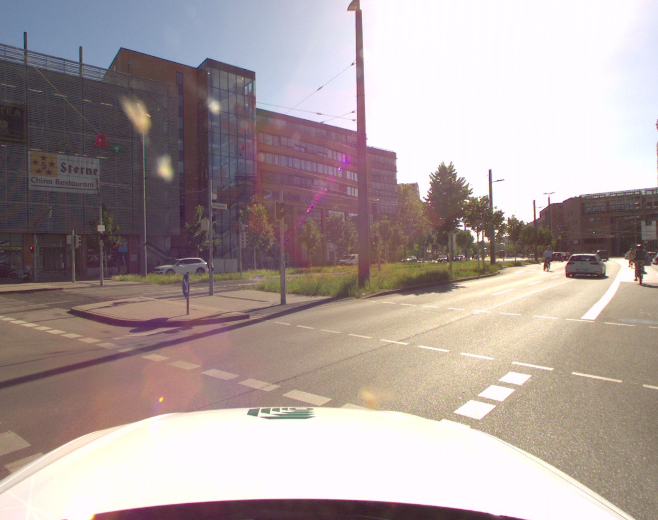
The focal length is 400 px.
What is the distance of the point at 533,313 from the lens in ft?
36.0

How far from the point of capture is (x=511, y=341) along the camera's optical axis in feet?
25.0

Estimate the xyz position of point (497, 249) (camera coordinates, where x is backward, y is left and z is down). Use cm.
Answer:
(-4564, -1731, -116)

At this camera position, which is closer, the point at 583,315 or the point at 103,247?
the point at 583,315

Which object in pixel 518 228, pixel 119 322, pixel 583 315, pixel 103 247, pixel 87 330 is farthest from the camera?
pixel 518 228

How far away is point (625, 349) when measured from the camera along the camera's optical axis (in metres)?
7.22

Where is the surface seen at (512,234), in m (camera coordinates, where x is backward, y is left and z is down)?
(-55.12, -22.64, -3.23)

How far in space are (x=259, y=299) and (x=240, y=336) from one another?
19.8 ft

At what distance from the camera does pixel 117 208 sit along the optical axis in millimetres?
43527

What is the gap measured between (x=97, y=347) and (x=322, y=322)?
15.4 feet

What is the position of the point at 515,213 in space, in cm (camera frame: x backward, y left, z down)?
(-5504, -2301, -581)

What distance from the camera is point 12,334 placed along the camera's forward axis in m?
7.26

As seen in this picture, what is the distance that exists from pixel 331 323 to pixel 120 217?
43.2 metres

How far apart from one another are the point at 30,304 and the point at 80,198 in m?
34.2

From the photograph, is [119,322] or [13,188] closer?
[119,322]

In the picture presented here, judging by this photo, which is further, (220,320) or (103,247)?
(103,247)

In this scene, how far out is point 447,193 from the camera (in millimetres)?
24154

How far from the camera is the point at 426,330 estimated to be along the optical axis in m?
8.54

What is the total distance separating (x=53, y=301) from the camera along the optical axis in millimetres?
13259

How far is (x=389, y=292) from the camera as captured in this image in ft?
51.2

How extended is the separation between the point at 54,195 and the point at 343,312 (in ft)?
137

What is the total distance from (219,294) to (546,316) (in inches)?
400

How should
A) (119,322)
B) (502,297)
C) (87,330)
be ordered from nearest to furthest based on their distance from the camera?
(87,330) → (119,322) → (502,297)
